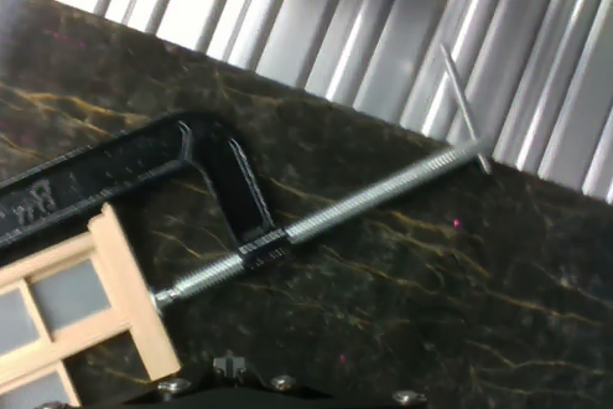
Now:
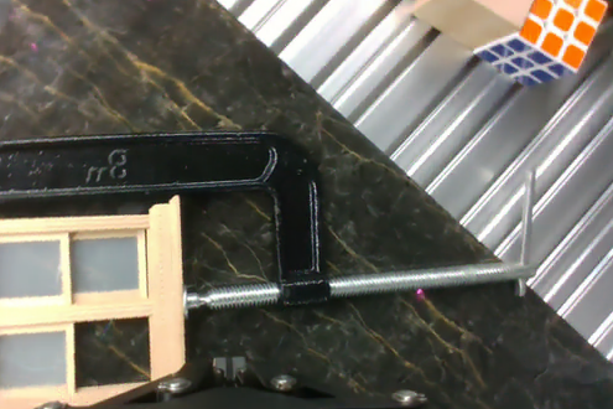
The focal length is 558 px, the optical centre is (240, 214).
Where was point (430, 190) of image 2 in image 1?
[358, 101]
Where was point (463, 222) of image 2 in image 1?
[403, 120]
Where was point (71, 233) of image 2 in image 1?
[26, 277]
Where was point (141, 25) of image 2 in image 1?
[19, 59]
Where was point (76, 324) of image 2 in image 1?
[63, 360]
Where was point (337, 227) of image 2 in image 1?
[278, 175]
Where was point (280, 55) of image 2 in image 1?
[158, 33]
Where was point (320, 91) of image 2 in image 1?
[209, 52]
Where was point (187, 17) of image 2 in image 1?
[58, 36]
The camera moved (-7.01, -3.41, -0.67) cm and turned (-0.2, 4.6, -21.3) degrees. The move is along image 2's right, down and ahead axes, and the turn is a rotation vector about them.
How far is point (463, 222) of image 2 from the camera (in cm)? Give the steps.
Match in image 1: (403, 120)
Lens distortion: small
Corrected for the turn = (403, 120) rotated by (0.2, -4.6, 21.3) degrees = (379, 176)
Parallax in x = 379 - 463 = -84 px
Pixels from centre = 379 - 240 = 139 px
Depth = (focal length * move right - pixels from centre * move ahead) / parallax = (558 * (-7.01) - 139 * (-0.67)) / (-84) = (-3911.58 - (-93.13)) / (-84) = -3818.45 / (-84) = 45.5 cm
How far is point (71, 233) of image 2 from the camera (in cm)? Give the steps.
Match in image 1: (26, 277)
Lens distortion: small
Corrected for the turn = (26, 277) rotated by (0.2, -4.6, 21.3) degrees = (-34, 184)
Parallax in x = -34 - 71 = -105 px
Pixels from centre = -34 - 240 = -274 px
Depth = (focal length * move right - pixels from centre * move ahead) / parallax = (558 * (-7.01) - (-274) * (-0.67)) / (-105) = (-3911.58 - 183.58) / (-105) = -4095.16 / (-105) = 39.0 cm
